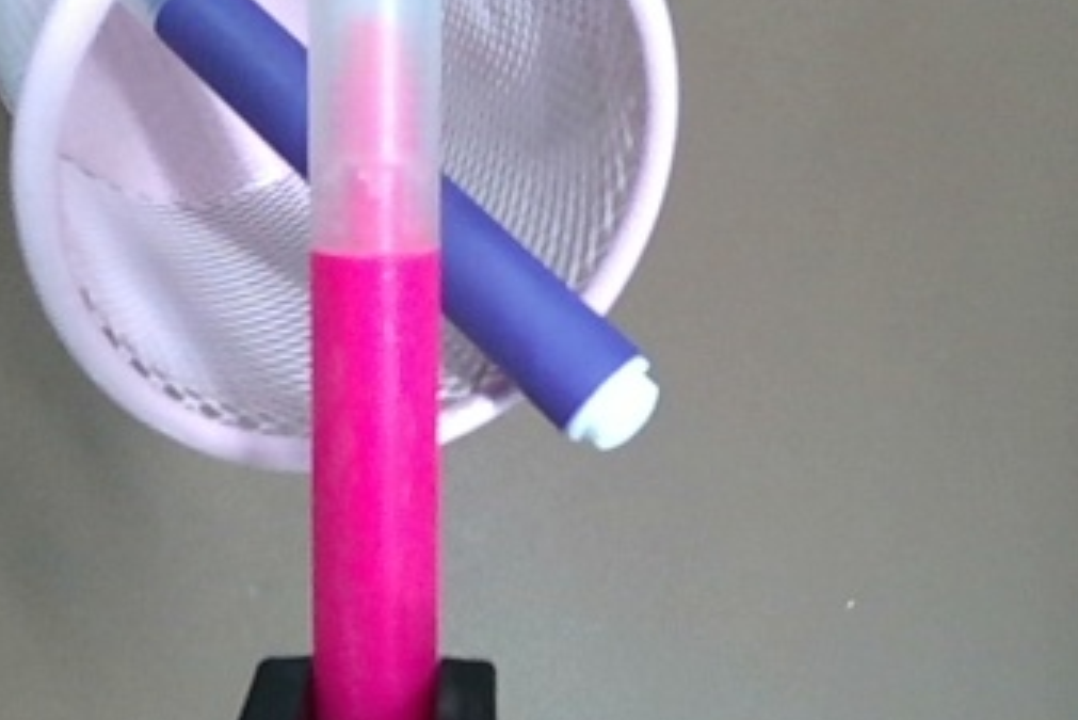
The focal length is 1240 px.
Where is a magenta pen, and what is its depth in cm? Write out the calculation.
Pixel: (379, 539)
Edges: (311, 485), (439, 484)
Apparent span = √((439 - 311)² + (485 - 484)²) = 128 px
True span ≈ 1.5 cm
Distance from the camera = focal length × true span / apparent span = 1240 × 1.5 / 128 = 14.5 cm
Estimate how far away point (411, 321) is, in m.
0.143
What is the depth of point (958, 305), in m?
0.377
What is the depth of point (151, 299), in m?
0.198
